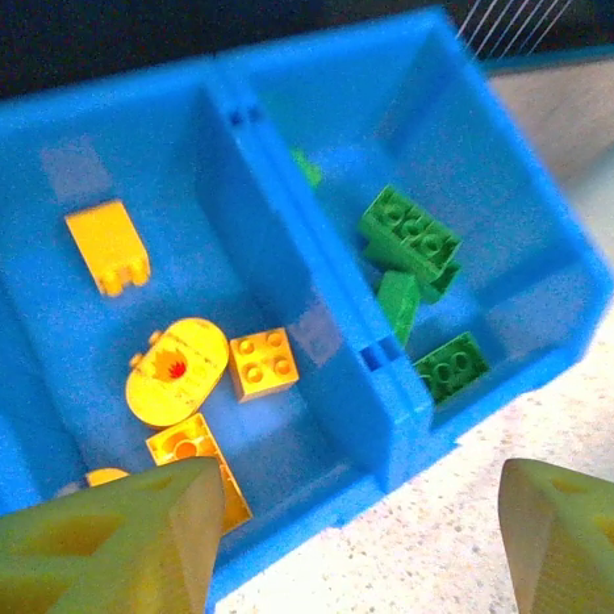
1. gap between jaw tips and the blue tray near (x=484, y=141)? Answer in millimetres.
Around 276 millimetres.
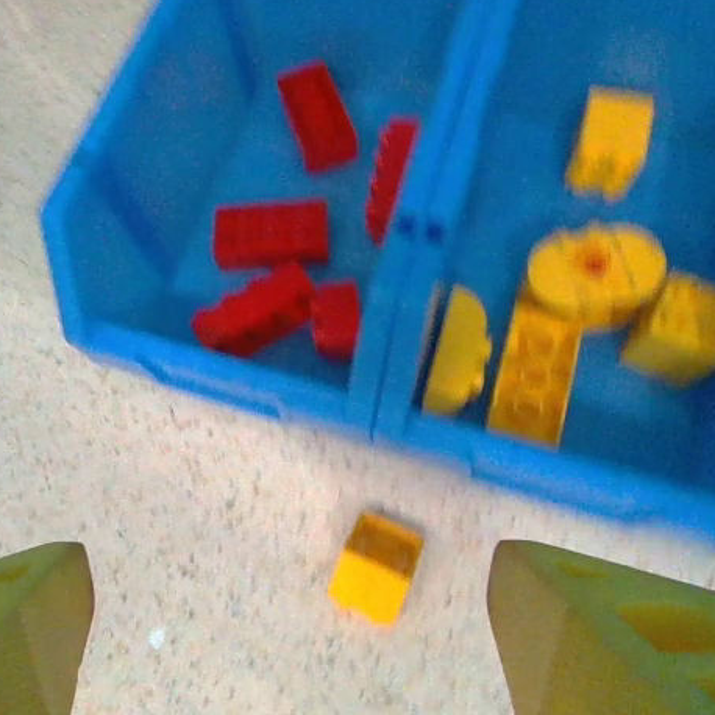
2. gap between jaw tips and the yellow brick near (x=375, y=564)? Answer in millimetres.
Around 181 millimetres.
